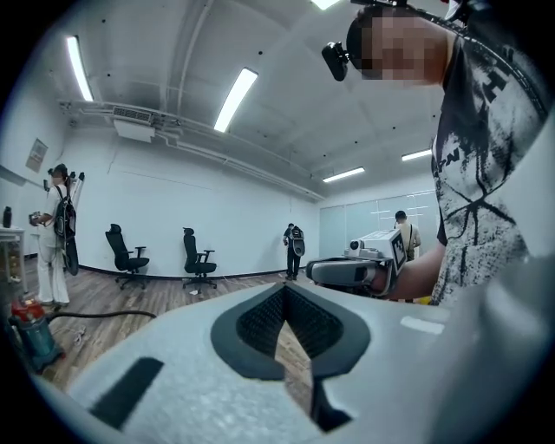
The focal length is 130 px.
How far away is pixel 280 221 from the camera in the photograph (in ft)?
13.877

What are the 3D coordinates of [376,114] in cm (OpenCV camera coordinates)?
(208.5, -233.6, 204.6)

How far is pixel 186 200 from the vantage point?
101.23 inches

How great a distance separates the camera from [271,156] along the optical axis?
358.9 centimetres

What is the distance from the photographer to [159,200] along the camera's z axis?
2.193 meters

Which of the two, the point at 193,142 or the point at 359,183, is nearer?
the point at 193,142

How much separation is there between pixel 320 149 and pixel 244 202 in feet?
8.969

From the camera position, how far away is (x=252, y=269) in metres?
3.461

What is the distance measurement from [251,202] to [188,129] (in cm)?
235.6

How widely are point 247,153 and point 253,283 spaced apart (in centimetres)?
334.4

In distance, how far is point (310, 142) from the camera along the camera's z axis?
3381mm

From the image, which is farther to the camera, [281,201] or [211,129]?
[281,201]

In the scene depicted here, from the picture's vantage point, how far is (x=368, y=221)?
3.708 meters

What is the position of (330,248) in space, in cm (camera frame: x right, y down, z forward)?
(179.9, 106.7, 464.6)

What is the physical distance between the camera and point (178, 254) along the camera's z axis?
2.357m

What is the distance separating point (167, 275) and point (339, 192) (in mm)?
5677

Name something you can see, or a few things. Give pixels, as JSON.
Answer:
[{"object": "hose", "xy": [96, 316]}]
